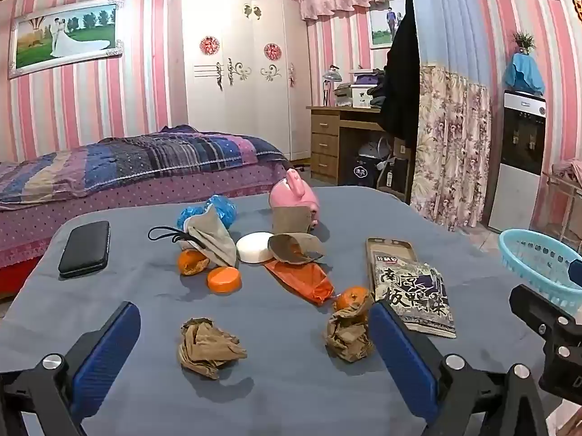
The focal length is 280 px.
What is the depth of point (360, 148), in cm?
242.9
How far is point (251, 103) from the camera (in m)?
2.784
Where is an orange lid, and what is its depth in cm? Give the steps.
Pixel: (224, 280)
Endpoints: (207, 280), (241, 280)
Size in pixels = 241 - 207 = 34 px
Actual size ~ 4.0 cm
Distance from the camera = focal length * actual size / size in pixels = 280 * 4.0 / 34 = 32.9 cm
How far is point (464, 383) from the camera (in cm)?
5.0
